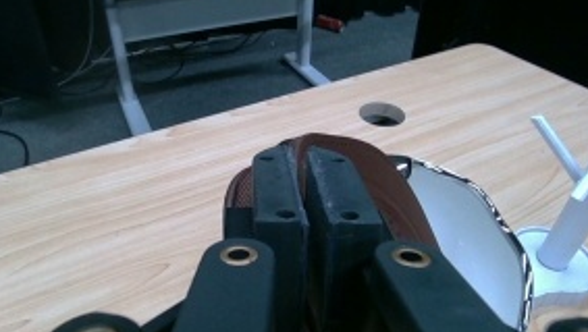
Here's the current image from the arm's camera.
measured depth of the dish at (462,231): 10.4 inches.
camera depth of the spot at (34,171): 16.0 inches.
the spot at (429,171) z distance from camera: 10.3 inches.
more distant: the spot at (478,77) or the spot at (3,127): The spot at (3,127).
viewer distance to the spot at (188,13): 64.9 inches.
